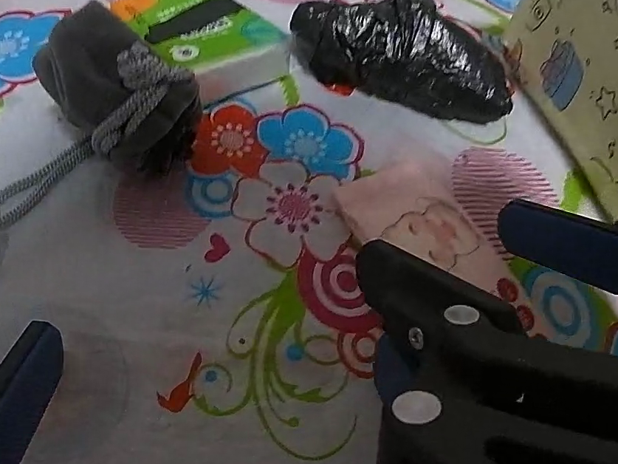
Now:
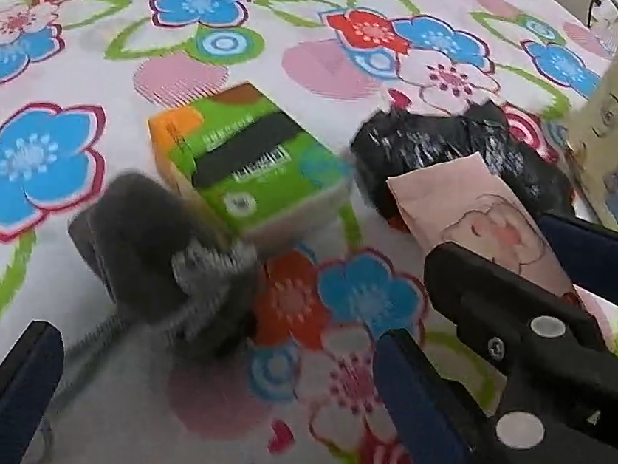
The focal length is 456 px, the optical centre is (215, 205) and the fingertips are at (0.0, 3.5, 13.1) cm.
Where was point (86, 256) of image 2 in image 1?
[45, 78]
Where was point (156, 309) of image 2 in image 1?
[102, 111]
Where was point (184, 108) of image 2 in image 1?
out of view
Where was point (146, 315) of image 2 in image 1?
[93, 120]
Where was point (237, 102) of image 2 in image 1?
out of view
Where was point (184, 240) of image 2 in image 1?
[129, 44]
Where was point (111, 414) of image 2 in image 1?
[56, 230]
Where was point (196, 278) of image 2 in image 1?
[136, 70]
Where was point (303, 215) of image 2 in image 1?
[243, 69]
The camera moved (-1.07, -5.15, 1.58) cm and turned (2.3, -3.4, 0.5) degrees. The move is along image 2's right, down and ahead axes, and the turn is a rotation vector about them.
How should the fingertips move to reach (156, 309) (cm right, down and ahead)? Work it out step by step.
Match in image 1: (102, 111)
Lens distortion: small
With the camera's turn undone = (102, 111) rotated by (-2.3, 3.4, -0.5) degrees = (130, 132)
Disparity in y = 132 − 309 = -177 px
Pixels from centre = 132 − 205 = -73 px
Depth = (focal length × move down − pixels from centre × move ahead) ÷ disparity = (456 × (-5.15) − (-73) × 1.58) ÷ (-177) = (-2348.4 − (-115.34)) ÷ (-177) = -2233.06 ÷ (-177) = 12.6 cm
Right of the camera = (x − centre x) × depth ÷ focal length = (156 − 215) × 12.6 ÷ 456 = -1.6 cm
Down from the camera = (y − centre y) × depth ÷ focal length = (309 − 205) × 12.6 ÷ 456 = 2.9 cm
From the fingertips = (right, down, depth) − fingertips = (-1.6, 2.9, 12.6) − (0.0, 3.5, 13.1) = (-1.6, -0.6, -0.5) cm
Would closing now pinch that exact spot? yes
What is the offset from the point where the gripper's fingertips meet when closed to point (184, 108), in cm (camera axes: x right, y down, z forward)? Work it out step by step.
Match in image 1: out of view, so can't triangulate
Depth ≈ 18.9 cm
Right of the camera = (x − centre x) × depth ÷ focal length = (184 − 215) × 18.9 ÷ 456 = -1.3 cm
Down from the camera = (y − centre y) × depth ÷ focal length = (108 − 205) × 18.9 ÷ 456 = -4.0 cm
From the fingertips = (right, down, depth) − fingertips = (-1.3, -4.0, 18.9) − (0.0, 3.5, 13.1) = (-1.3, -7.5, 5.8) cm
Would closing now pinch that exact spot? no
